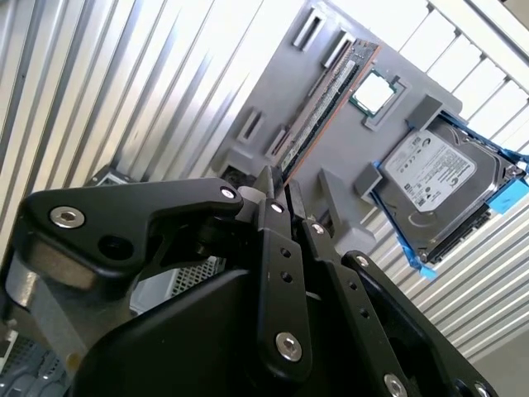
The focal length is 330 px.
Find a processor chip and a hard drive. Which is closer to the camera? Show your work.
Processor chip: at (376, 92), depth ≈ 33.8 cm
Hard drive: at (438, 177), depth ≈ 29.4 cm
Depths: 29.4 < 33.8
Closer: hard drive
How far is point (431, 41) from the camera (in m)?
0.330
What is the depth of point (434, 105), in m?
0.327
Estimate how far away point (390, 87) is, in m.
0.335
